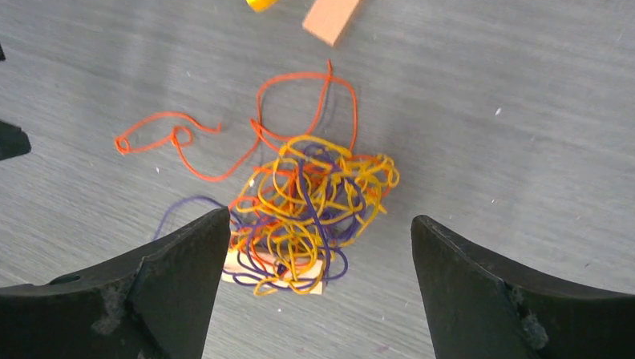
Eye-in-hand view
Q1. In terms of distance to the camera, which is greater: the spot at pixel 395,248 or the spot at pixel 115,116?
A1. spot at pixel 115,116

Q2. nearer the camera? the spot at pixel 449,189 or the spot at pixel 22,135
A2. spot at pixel 22,135

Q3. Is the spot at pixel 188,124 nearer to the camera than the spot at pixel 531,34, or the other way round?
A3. spot at pixel 531,34

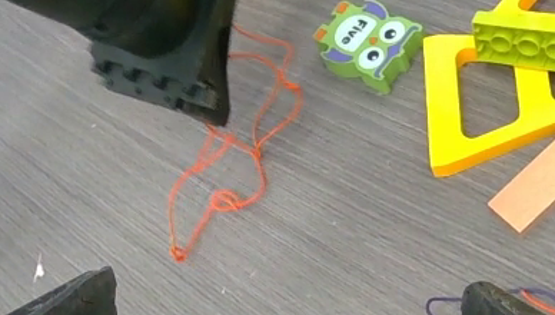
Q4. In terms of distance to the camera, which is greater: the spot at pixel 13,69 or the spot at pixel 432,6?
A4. spot at pixel 13,69

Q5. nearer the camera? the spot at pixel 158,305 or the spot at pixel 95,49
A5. spot at pixel 95,49

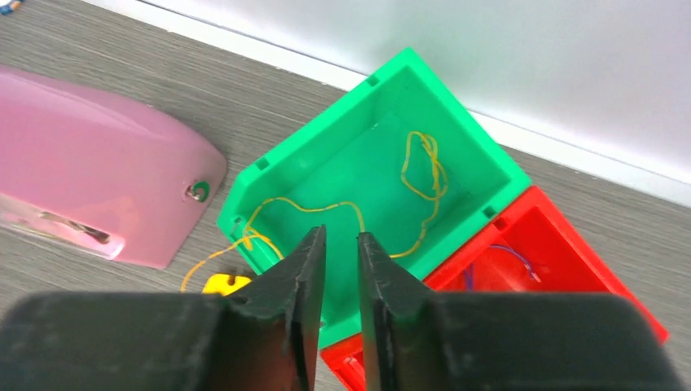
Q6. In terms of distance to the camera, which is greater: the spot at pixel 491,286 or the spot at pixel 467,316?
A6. spot at pixel 491,286

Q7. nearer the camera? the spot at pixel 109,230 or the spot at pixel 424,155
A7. spot at pixel 109,230

